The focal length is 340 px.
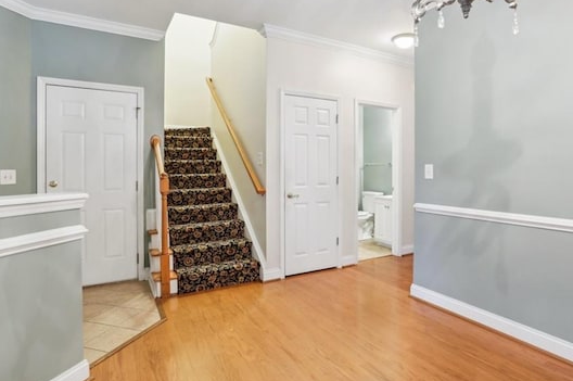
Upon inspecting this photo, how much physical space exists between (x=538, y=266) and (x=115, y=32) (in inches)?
170

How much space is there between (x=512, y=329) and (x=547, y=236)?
2.37ft

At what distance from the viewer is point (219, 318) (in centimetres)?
283

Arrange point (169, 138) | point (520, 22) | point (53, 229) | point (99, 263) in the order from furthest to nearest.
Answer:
point (169, 138) → point (99, 263) → point (520, 22) → point (53, 229)

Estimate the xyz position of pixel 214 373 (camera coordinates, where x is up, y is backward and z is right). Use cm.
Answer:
(-109, -207, -43)

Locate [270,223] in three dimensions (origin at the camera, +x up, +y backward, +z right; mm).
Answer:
(-351, -3711, -165)

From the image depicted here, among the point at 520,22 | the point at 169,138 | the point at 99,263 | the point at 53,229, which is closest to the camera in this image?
the point at 53,229

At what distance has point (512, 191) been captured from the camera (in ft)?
7.67

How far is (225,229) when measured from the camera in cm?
398

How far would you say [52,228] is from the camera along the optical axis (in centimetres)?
187

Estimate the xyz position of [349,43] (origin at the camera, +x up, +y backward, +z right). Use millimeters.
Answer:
(1764, -3997, 768)

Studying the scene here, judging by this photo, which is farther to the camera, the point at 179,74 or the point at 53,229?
the point at 179,74

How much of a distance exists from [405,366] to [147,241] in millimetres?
2938

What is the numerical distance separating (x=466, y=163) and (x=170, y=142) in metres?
4.04

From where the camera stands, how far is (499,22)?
2368 millimetres

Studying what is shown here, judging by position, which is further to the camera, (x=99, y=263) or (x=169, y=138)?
(x=169, y=138)

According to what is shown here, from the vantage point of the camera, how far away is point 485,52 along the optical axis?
2.48 m

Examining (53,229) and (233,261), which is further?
(233,261)

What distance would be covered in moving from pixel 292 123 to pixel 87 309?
2.61 m

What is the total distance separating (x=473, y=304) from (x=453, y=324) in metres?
0.23

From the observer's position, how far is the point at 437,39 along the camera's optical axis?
2844 mm

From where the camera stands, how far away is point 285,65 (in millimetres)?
3705

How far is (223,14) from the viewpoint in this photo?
10.8ft
